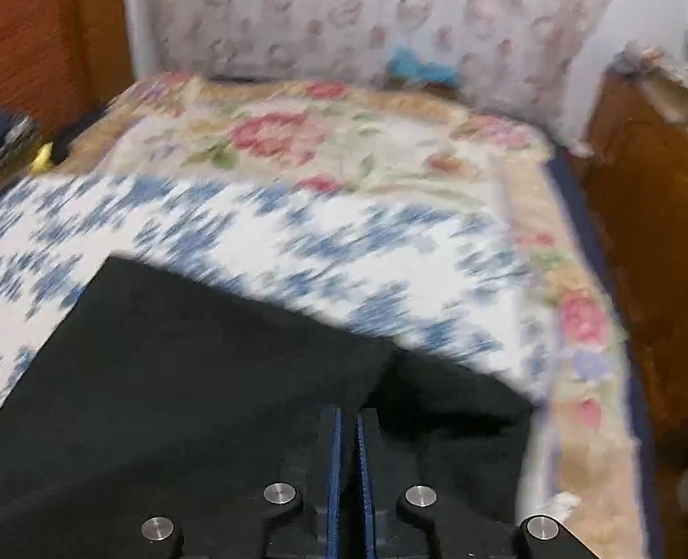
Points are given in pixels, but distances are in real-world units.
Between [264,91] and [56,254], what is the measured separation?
3.668 ft

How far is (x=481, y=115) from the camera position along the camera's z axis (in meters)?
1.15

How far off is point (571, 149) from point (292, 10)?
4.986 ft

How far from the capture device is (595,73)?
4.801 ft

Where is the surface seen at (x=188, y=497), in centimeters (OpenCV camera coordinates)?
(-6.3, 8.5, 13.0)

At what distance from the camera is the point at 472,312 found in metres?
0.22

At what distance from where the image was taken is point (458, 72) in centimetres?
165.5

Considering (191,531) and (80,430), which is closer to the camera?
(191,531)

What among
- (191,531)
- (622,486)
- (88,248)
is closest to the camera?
(191,531)

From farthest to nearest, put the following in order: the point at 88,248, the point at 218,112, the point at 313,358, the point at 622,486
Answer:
the point at 218,112 > the point at 622,486 > the point at 88,248 > the point at 313,358

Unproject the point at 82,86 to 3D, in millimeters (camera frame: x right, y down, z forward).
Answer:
(-891, -691, 1018)

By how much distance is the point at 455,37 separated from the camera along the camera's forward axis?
1.55 m

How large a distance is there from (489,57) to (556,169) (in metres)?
0.93

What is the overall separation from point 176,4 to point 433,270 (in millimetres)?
2226

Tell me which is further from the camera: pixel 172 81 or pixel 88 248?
pixel 172 81

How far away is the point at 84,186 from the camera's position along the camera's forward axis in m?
0.31

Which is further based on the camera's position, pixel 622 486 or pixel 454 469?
pixel 622 486

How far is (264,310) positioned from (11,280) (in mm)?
216

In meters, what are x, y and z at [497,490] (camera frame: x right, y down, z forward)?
(0.063, 0.084, 0.134)

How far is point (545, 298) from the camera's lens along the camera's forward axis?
611 mm

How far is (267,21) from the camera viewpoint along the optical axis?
5.399 ft

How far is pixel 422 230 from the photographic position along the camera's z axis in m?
0.27

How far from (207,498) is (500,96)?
199.5 centimetres
